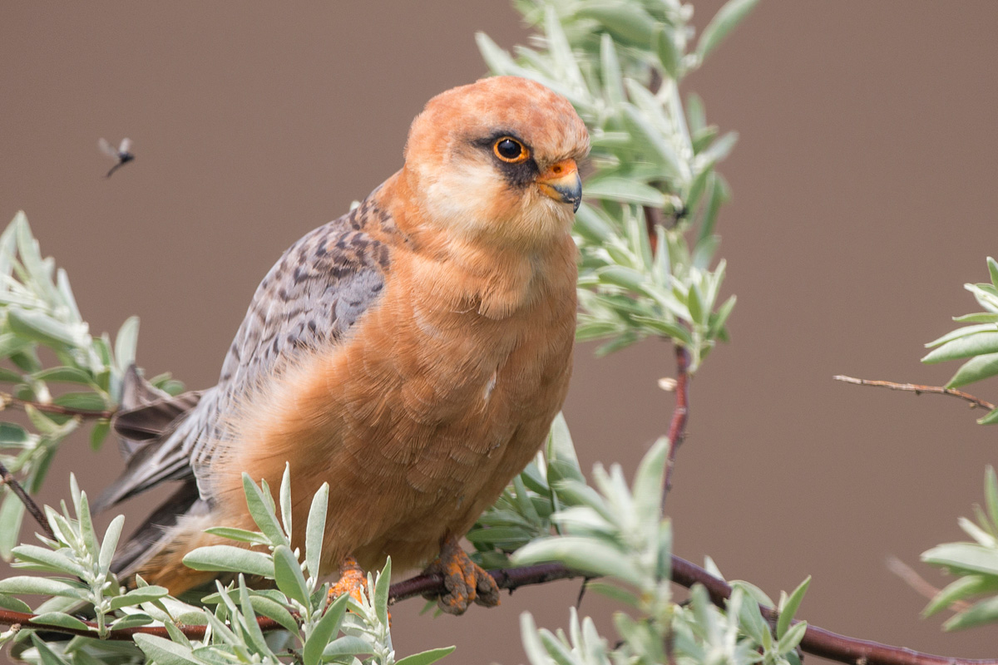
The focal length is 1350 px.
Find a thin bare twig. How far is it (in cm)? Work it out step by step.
Position in the image: (918, 389)
Edge pixels: (832, 376), (994, 405)
Apparent size = sqrt((994 - 832)^2 + (405 - 376)^2) = 165 px
Physical size: about 4.3 cm
Distance from the camera = focal length * physical size / apparent size = 1350 * 4.3 / 165 = 35.2 cm
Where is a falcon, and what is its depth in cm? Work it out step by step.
Position in the image: (386, 356)
Edge pixels: (179, 591), (582, 125)
Apparent size = sqrt((582 - 179)^2 + (591 - 125)^2) = 616 px
Physical size: about 18.9 cm
Distance from the camera = focal length * physical size / apparent size = 1350 * 18.9 / 616 = 41.4 cm
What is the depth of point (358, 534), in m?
0.419
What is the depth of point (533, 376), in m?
0.414
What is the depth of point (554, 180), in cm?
40.5
